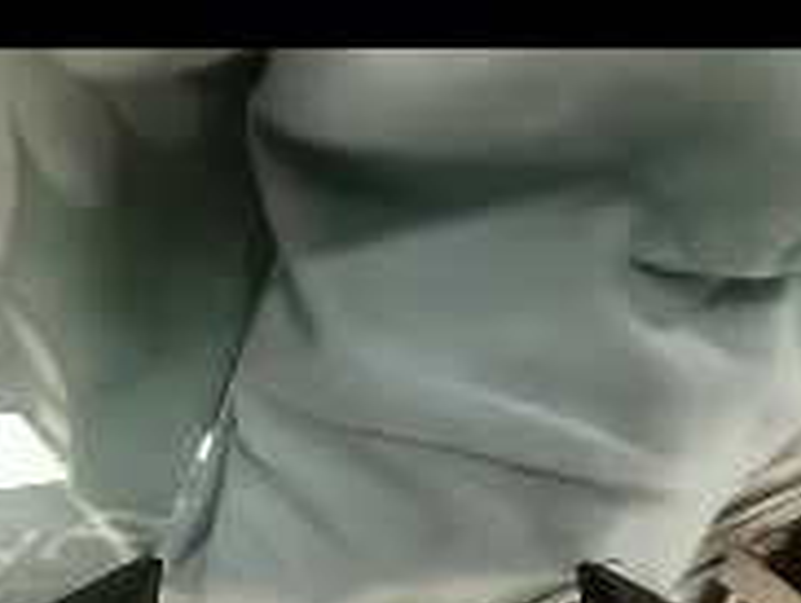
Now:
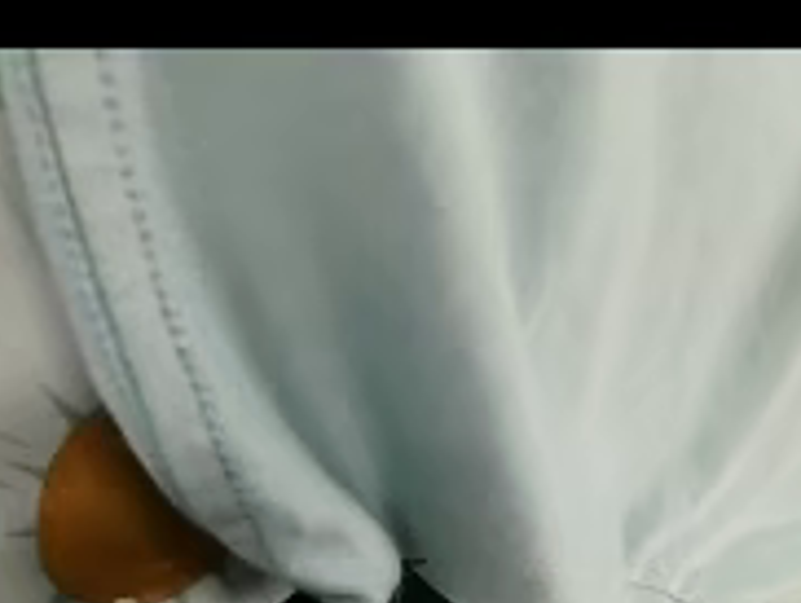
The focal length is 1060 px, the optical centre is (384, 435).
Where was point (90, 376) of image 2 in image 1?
out of view
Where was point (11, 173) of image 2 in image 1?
out of view
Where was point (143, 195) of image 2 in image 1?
out of view
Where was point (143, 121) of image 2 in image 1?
out of view
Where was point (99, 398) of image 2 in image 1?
out of view
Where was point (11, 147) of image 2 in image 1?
out of view
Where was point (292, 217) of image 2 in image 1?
out of view
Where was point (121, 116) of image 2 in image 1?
out of view
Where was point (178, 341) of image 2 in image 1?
out of view
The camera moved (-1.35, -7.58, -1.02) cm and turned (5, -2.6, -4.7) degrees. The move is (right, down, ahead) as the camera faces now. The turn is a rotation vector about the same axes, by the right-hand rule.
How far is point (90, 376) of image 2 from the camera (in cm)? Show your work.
In image 1: out of view, so can't triangulate
Depth by eye: about 13.0 cm
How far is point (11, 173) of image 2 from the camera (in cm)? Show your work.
In image 1: out of view, so can't triangulate
Depth by eye: about 11.4 cm
